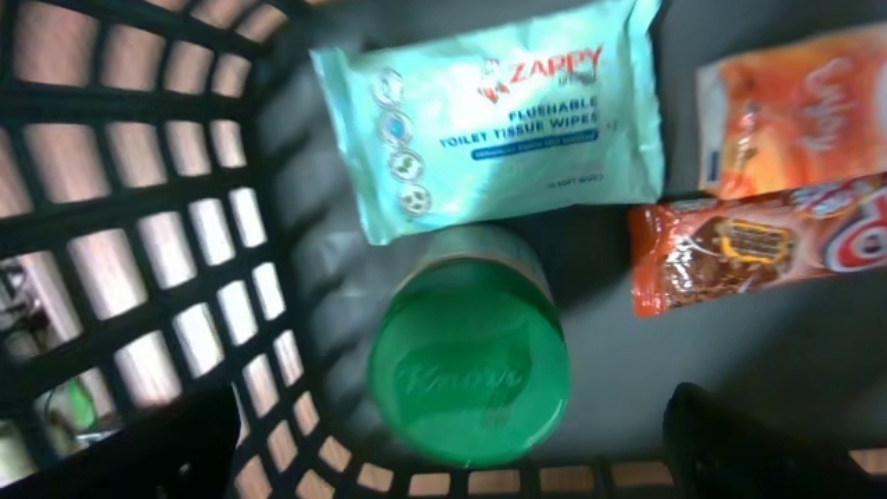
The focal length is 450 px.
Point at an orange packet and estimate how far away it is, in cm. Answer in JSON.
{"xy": [797, 117], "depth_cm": 16.0}
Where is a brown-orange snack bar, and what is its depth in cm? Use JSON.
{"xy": [749, 250], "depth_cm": 18.8}
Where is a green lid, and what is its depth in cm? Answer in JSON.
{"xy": [470, 366], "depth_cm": 14.2}
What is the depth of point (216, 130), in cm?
18.1
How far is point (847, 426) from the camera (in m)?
0.21
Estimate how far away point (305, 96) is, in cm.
20.4
